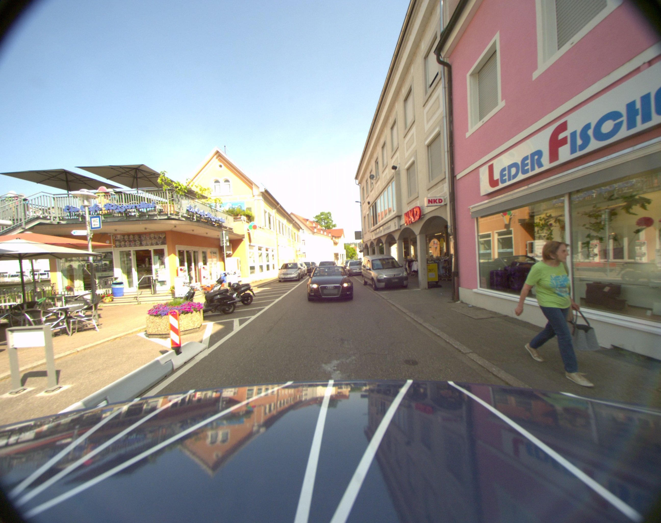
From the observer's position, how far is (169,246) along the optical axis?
441 inches

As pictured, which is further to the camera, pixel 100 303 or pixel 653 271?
pixel 100 303

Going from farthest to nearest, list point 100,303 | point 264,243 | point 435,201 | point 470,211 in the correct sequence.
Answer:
point 264,243
point 100,303
point 435,201
point 470,211

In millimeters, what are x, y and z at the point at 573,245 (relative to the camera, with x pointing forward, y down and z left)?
(4603, -362, -4797)

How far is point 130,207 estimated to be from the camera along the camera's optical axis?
401 inches

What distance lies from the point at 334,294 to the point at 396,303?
232 centimetres

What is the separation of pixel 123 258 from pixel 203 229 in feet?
13.8

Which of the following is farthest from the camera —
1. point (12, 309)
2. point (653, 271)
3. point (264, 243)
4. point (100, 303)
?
point (264, 243)

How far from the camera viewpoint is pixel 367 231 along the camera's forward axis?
941 inches

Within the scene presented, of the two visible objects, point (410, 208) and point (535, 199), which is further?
point (410, 208)

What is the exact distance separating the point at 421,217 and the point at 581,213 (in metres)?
5.26

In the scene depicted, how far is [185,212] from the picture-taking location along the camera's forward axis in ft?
36.6

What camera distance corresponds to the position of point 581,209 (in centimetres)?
470

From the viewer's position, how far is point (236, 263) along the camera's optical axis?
649 inches

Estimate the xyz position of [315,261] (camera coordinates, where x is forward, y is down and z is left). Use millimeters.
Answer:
(59957, -614, 4143)

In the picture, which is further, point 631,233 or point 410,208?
point 410,208

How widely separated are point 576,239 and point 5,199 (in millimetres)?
20364

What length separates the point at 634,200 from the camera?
3897mm

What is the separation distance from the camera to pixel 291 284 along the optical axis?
17427 millimetres

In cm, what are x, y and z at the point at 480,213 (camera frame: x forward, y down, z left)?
(598, -130, -383)

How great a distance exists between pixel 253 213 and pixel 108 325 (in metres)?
15.9

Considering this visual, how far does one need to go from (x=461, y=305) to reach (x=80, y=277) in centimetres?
1720

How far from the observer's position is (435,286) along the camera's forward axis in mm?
11177
